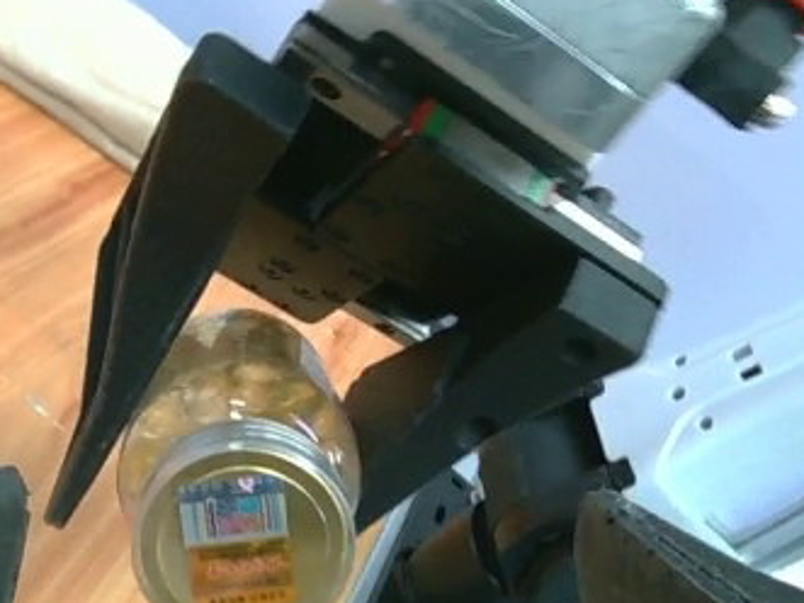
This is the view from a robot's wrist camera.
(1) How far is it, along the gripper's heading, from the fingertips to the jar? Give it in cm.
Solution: 1.1 centimeters
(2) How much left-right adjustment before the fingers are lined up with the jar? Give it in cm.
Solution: left: 1.0 centimeters
